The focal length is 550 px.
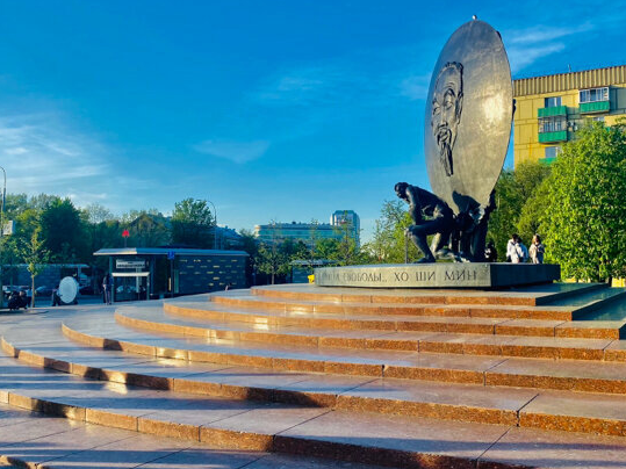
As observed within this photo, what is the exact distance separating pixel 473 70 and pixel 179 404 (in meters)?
11.2

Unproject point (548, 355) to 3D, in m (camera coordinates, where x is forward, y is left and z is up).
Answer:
(7.22, -3.17, -1.63)

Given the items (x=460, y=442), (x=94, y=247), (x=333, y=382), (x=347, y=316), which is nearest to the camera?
(x=460, y=442)

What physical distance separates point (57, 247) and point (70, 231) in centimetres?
248

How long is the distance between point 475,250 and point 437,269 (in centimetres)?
263

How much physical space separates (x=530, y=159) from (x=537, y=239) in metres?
37.4

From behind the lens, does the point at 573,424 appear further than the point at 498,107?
No

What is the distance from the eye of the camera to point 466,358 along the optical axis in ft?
24.8

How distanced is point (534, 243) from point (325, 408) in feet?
53.2

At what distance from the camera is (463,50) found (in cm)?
1452

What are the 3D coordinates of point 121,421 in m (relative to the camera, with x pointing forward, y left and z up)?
(6.36, 2.14, -2.11)

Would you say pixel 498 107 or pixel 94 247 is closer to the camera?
pixel 498 107

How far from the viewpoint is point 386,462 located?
4.84m

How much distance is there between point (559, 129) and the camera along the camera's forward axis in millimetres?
58774

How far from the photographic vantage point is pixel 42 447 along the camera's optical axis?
226 inches

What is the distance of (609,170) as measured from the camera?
1171 inches

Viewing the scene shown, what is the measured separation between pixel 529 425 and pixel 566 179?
95.5 feet

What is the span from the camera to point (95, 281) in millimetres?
59497

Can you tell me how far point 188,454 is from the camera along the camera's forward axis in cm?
540

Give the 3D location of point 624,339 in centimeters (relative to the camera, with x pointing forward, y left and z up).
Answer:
(767, -449, -152)

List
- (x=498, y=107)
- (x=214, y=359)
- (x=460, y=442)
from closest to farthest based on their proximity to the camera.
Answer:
(x=460, y=442)
(x=214, y=359)
(x=498, y=107)

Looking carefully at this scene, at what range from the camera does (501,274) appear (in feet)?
38.3
